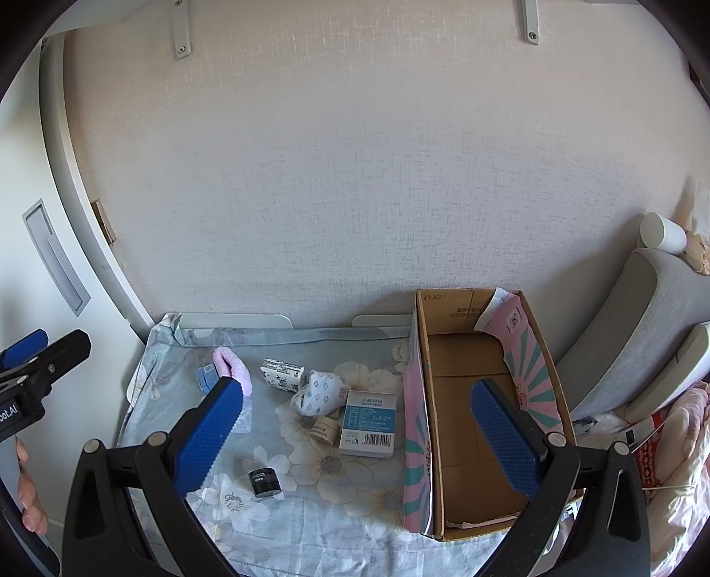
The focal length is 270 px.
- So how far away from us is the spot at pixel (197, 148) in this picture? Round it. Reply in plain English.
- 25 centimetres from the camera.
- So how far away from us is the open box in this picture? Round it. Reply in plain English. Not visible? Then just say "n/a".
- I'd estimate 39 centimetres.
